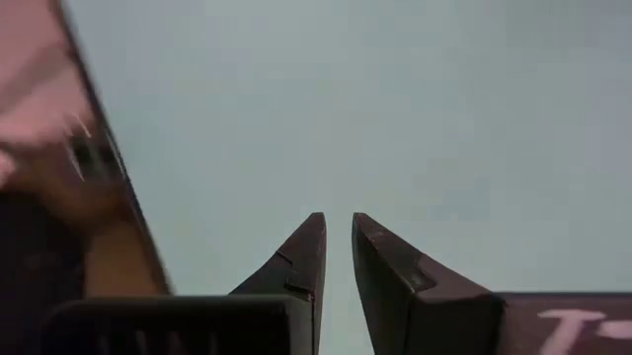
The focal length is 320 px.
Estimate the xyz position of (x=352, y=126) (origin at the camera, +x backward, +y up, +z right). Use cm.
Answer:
(-26.1, 4.0, 3.1)

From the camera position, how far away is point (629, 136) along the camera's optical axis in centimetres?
20.1

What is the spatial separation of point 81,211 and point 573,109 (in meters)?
0.456

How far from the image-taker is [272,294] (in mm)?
59

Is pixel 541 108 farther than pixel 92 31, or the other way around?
pixel 92 31

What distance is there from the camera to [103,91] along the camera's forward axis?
0.347m

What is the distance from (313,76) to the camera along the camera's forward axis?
0.886 ft

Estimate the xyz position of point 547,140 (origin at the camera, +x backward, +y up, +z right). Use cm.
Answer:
(-21.6, 2.4, 15.9)

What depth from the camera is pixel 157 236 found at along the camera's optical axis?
32.4cm

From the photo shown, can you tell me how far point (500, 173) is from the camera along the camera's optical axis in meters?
0.225

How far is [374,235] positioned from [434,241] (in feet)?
0.565

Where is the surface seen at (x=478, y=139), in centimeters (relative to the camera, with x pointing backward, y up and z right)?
(-23.0, 2.6, 11.9)

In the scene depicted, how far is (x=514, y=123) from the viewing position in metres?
0.222

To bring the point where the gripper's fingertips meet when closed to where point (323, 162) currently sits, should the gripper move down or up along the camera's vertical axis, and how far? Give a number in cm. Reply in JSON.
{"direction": "up", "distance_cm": 3.0}

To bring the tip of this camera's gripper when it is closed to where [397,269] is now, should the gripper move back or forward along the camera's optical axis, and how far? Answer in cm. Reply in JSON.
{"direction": "back", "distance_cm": 4.1}

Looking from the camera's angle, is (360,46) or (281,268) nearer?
(281,268)

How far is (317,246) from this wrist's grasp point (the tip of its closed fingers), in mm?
30

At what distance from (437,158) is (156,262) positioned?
0.927 ft

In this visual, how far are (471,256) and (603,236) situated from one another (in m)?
0.080

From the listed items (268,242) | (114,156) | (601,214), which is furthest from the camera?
(114,156)

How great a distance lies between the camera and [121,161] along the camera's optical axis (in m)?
0.339

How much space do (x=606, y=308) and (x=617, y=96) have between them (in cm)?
24.3

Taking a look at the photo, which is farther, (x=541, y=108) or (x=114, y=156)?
(x=114, y=156)

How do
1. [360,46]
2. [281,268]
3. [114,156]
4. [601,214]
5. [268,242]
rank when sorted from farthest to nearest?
[114,156]
[268,242]
[360,46]
[601,214]
[281,268]

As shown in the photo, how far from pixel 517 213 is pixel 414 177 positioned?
0.241 ft

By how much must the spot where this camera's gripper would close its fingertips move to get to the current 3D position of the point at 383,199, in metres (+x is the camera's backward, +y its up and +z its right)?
(-0.142, 0.000, 0.044)

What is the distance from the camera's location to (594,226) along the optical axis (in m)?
0.206
